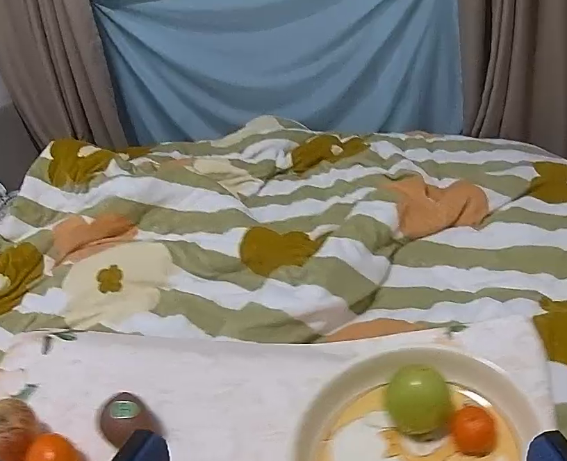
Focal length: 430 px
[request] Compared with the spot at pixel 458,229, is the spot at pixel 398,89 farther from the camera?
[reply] yes
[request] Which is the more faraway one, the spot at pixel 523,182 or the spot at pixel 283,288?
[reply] the spot at pixel 523,182
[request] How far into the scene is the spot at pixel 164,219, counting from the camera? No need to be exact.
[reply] approx. 102 cm
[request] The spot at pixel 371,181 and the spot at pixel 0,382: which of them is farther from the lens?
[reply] the spot at pixel 371,181
